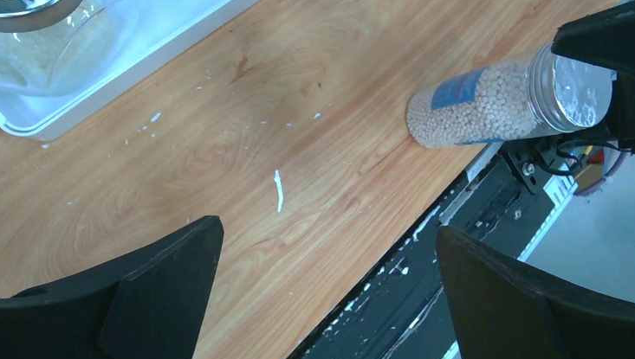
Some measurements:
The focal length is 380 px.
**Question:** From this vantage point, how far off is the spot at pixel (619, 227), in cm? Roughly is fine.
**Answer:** 47

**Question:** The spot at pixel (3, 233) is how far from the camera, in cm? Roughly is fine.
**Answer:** 24

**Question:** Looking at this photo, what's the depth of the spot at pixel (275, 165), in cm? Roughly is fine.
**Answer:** 31

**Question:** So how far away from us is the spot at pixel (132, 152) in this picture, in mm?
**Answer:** 268

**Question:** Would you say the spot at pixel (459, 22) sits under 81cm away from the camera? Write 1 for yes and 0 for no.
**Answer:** 1

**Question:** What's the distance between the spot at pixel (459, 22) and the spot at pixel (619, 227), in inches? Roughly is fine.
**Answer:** 14

